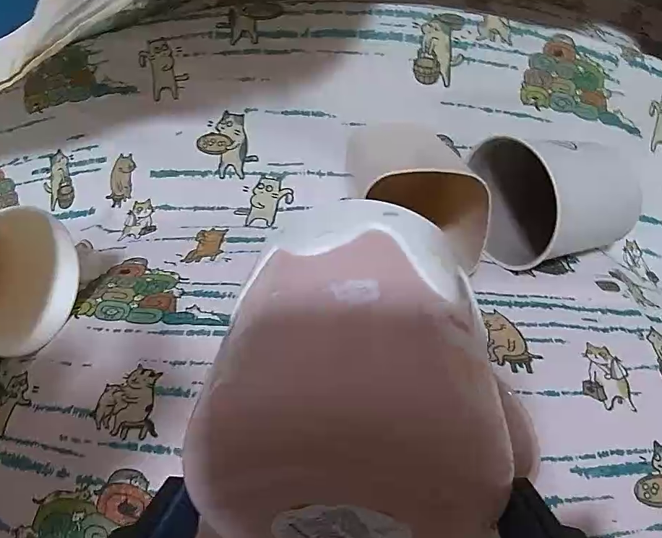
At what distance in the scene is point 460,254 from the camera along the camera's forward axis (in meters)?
0.263

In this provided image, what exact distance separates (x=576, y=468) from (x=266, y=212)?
25.9 centimetres

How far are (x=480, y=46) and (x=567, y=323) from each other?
201 mm

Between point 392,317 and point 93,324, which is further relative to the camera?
point 93,324

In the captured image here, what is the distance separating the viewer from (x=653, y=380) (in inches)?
7.18

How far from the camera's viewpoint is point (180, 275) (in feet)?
0.854

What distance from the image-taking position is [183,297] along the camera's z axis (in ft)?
0.791

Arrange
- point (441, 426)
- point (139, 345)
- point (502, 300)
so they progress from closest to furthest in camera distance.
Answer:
point (441, 426) < point (139, 345) < point (502, 300)

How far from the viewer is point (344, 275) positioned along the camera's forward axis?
0.109 m

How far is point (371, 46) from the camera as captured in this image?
11.25 inches

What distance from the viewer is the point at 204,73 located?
0.299m

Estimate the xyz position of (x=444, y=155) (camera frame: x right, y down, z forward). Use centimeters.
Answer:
(6.2, -6.6, 23.8)

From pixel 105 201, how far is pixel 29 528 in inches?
10.76

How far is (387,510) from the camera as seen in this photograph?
0.278 ft

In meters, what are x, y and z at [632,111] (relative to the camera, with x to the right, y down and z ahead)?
(0.235, -0.141, 0.282)

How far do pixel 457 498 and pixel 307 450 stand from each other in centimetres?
3.5

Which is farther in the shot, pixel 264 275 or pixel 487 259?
pixel 487 259

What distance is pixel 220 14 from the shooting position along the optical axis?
28.0cm

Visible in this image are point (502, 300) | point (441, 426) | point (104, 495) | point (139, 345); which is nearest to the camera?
point (441, 426)

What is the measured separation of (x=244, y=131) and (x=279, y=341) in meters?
0.261

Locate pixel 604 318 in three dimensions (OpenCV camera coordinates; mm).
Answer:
(160, 22, 225)

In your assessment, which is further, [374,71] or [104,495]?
[374,71]

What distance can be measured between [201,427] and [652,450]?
0.187 m
